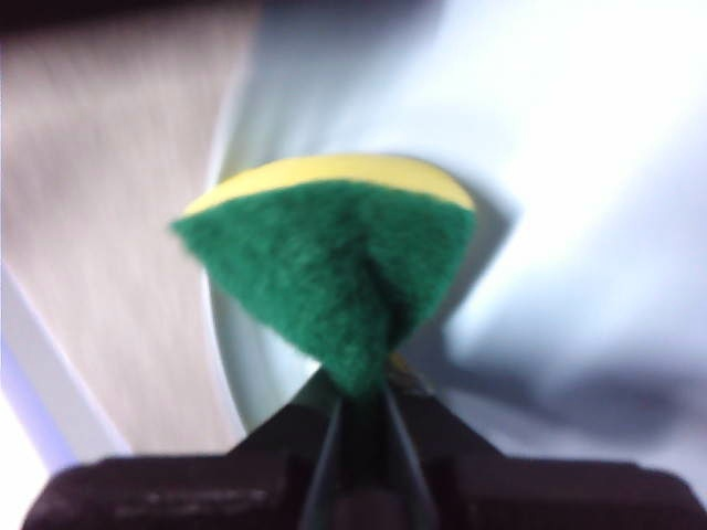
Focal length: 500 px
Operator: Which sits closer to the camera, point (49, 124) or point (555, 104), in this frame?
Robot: point (555, 104)
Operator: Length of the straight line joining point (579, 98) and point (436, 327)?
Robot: approximately 8.9 centimeters
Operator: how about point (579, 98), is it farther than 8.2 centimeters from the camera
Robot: yes
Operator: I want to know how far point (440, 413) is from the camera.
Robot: approximately 9.5 centimeters
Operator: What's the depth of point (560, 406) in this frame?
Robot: approximately 16.9 centimeters
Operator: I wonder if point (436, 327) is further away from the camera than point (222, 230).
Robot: yes
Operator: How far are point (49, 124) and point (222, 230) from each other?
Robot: approximately 23.0 centimeters
